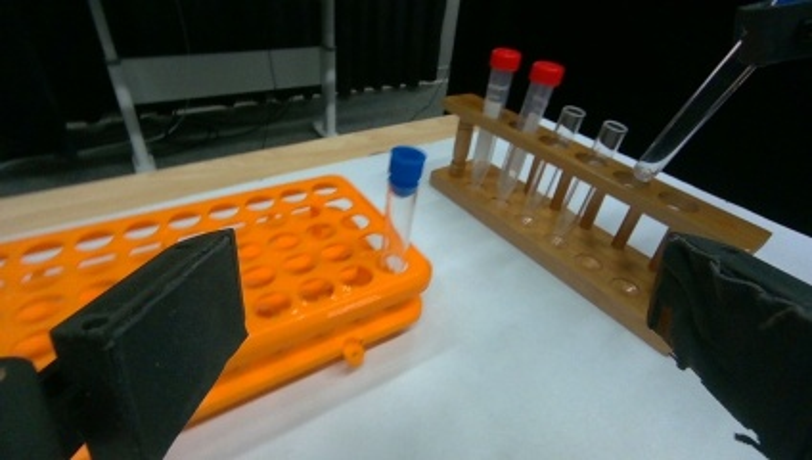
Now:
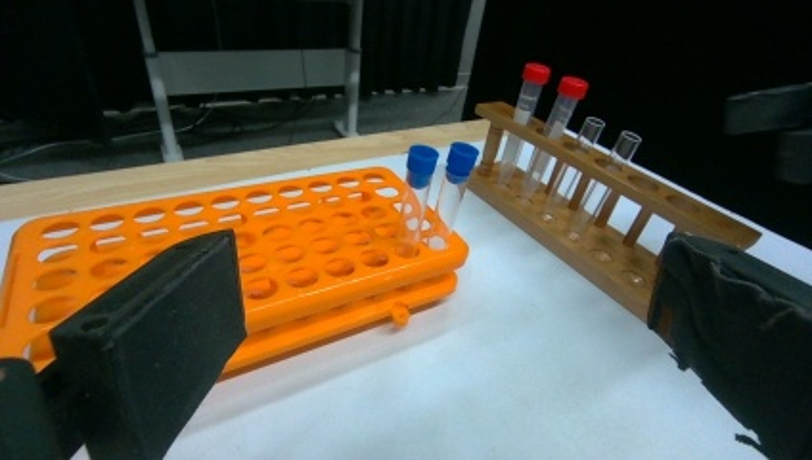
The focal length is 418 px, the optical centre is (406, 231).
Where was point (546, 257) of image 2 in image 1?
[527, 267]
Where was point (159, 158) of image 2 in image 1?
[131, 169]
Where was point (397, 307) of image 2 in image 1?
[351, 344]
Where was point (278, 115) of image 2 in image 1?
[255, 119]
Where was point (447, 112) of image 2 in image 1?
[426, 107]
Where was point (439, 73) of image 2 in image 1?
[418, 68]
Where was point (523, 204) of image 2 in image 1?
[500, 206]
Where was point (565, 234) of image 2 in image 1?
[548, 239]
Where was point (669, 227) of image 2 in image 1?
[662, 228]
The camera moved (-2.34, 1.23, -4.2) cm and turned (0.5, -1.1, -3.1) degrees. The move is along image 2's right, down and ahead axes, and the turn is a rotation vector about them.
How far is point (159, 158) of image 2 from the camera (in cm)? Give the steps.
Match in image 1: (131, 169)
Lens distortion: small
With the camera's turn undone = (131, 169) rotated by (-0.5, 1.1, 3.1) degrees = (146, 159)
Parallax in x = 146 - 159 = -13 px
Pixels from centre = 146 - 406 = -260 px
Depth = (focal length * move right - pixels from centre * move ahead) / parallax = (418 * (-2.34) - (-260) * (-4.2)) / (-13) = (-978.12 - 1092) / (-13) = -2070.12 / (-13) = 159.2 cm
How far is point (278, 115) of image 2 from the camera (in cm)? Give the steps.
Match in image 1: (255, 119)
Lens distortion: small
With the camera's turn undone = (255, 119) rotated by (-0.5, 1.1, 3.1) degrees = (270, 116)
Parallax in x = 270 - 278 = -8 px, too small to triangulate
Estimated depth: about 205.0 cm
